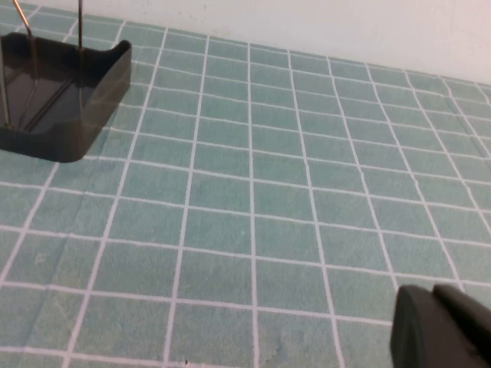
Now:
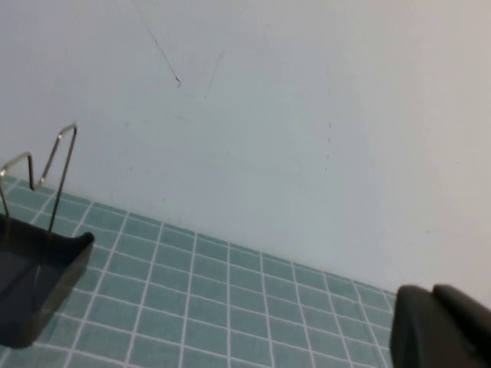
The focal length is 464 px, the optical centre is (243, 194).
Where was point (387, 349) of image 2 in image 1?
[489, 139]
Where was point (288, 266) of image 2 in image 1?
[362, 67]
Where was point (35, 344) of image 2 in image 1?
[86, 157]
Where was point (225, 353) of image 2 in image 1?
[300, 154]
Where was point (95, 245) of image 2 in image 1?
[136, 61]
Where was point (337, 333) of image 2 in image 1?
[428, 127]
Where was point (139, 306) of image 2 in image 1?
[196, 116]
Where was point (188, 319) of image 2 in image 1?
[253, 125]
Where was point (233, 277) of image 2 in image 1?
[298, 83]
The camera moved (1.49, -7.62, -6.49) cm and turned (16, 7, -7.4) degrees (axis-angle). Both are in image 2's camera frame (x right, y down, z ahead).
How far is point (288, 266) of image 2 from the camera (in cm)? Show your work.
Same point in image 1: (362, 67)
Lens distortion: small
Without the rotation = (362, 67) rotated by (-16, -7, 7.4) degrees = (307, 213)
Disparity in y = 213 - 266 = -53 px
Pixels from centre = 213 - 194 = 19 px
Depth = (focal length * move down - pixels from centre * move ahead) / disparity = (464 * (-7.62) - 19 * (-6.49)) / (-53) = (-3535.68 - (-123.31)) / (-53) = -3412.37 / (-53) = 64.4 cm
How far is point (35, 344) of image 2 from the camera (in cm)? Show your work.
Same point in image 1: (86, 157)
Lens distortion: small
Without the rotation = (86, 157) rotated by (-16, -7, 7.4) degrees = (15, 264)
Disparity in y = 264 - 344 = -80 px
Pixels from centre = 264 - 194 = 70 px
Depth = (focal length * move down - pixels from centre * move ahead) / disparity = (464 * (-7.62) - 70 * (-6.49)) / (-80) = (-3535.68 - (-454.3)) / (-80) = -3081.38 / (-80) = 38.5 cm
